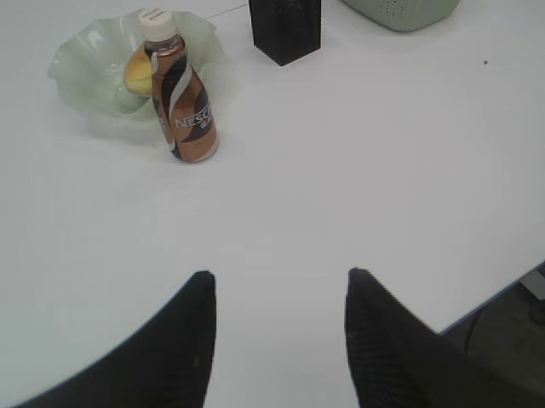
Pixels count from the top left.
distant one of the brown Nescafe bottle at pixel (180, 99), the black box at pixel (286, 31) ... The black box.
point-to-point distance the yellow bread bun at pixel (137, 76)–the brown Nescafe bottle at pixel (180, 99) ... 5 inches.
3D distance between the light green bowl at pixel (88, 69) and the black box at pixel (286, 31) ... 11 inches.
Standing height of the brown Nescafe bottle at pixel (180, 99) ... 6 inches.
